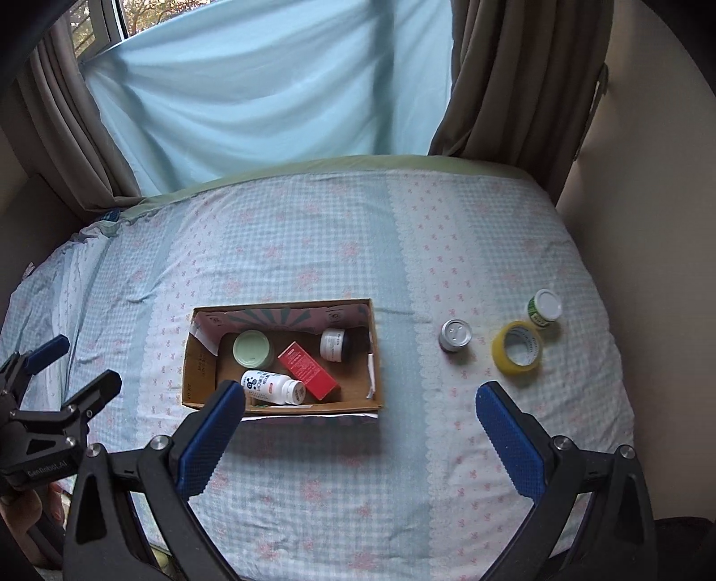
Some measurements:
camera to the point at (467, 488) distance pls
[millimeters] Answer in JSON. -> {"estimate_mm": 349}
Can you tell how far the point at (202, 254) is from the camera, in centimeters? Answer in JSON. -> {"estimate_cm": 58.6}
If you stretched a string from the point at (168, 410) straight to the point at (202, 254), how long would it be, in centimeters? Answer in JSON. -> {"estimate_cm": 37.1}
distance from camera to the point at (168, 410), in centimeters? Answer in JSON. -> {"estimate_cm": 42.3}
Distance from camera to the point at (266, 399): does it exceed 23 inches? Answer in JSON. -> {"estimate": false}
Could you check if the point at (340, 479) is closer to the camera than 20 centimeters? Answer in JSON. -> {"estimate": false}
